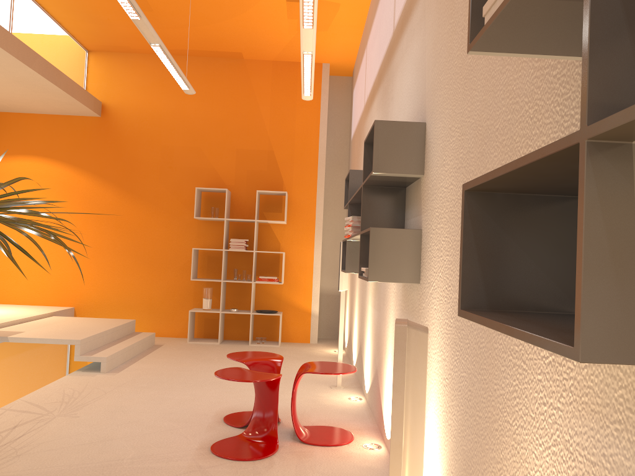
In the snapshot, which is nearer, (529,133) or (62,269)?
(529,133)

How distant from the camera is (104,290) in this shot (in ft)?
24.3

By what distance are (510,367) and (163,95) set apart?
699 cm

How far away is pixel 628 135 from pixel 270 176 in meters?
7.04

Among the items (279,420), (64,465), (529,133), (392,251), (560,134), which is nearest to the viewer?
(560,134)

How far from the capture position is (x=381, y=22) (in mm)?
4744

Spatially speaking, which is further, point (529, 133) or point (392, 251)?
point (392, 251)

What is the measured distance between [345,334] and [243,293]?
4.95 feet

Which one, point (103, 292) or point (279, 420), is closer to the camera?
point (279, 420)

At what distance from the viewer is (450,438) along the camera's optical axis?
201 centimetres

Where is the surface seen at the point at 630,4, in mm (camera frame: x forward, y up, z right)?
(624, 265, 355)

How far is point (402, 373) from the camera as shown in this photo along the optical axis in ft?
4.30

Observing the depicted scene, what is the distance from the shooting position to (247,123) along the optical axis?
24.7ft

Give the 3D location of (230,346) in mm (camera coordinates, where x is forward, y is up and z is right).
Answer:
(6935, -1365, -1091)

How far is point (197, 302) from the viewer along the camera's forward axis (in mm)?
7435

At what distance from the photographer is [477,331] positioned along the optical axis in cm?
175

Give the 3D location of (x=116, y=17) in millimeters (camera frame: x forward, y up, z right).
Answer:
(6386, 2567, -2329)

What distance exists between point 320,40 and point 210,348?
13.2 ft

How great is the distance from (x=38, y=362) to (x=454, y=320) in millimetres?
6033

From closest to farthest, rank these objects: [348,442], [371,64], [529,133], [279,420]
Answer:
[529,133], [348,442], [279,420], [371,64]

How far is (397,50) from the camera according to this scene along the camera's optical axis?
372cm

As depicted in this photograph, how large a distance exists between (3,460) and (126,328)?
11.6 feet

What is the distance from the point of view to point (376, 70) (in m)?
4.96
